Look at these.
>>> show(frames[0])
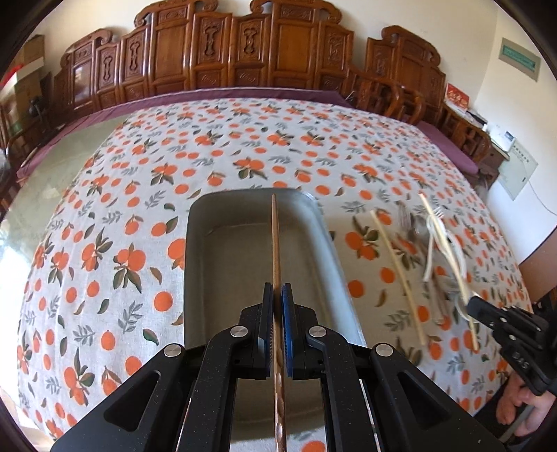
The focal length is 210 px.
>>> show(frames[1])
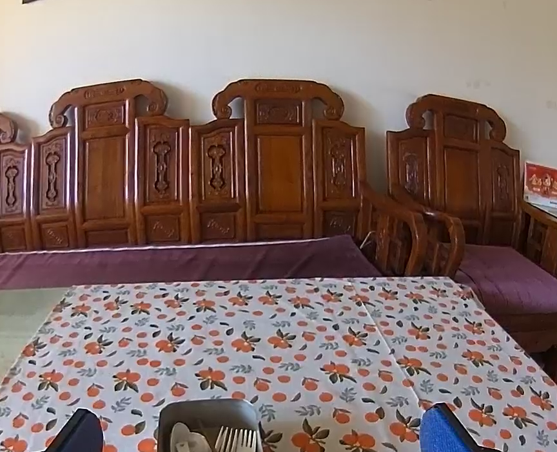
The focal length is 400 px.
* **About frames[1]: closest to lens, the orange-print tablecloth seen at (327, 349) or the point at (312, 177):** The orange-print tablecloth seen at (327, 349)
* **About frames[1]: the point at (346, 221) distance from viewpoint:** 162 centimetres
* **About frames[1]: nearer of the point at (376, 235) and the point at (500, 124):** The point at (376, 235)
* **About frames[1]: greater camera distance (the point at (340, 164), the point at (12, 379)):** The point at (340, 164)
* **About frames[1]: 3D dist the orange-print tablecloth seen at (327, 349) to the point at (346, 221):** 99 centimetres
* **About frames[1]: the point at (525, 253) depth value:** 159 centimetres
